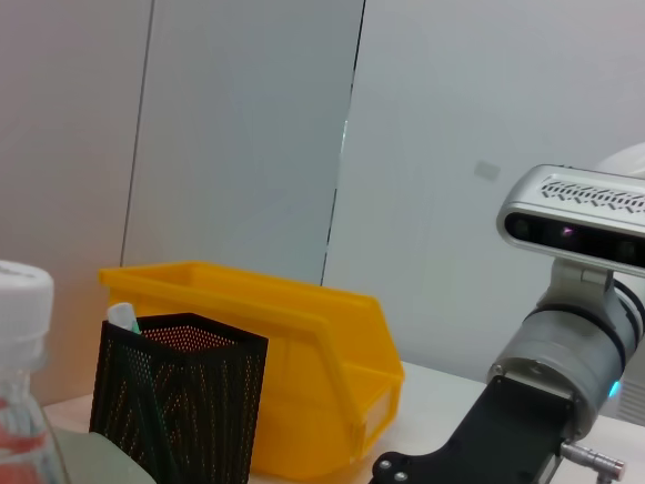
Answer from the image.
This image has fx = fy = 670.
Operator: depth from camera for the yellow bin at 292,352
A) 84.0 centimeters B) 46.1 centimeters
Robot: B
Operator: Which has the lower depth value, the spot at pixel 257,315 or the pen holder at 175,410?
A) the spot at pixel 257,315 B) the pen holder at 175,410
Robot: B
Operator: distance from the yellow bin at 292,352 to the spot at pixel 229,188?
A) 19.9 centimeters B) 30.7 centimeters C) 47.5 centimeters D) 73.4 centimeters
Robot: B
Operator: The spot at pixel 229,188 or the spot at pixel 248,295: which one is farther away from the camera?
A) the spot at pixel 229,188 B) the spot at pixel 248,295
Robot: A
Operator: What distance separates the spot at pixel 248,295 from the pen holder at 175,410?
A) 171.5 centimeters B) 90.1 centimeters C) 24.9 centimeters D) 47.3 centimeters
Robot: C
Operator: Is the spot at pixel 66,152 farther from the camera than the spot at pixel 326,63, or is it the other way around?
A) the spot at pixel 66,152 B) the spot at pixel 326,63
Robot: B
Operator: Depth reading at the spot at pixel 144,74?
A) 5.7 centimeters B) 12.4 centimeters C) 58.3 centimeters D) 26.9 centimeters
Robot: C
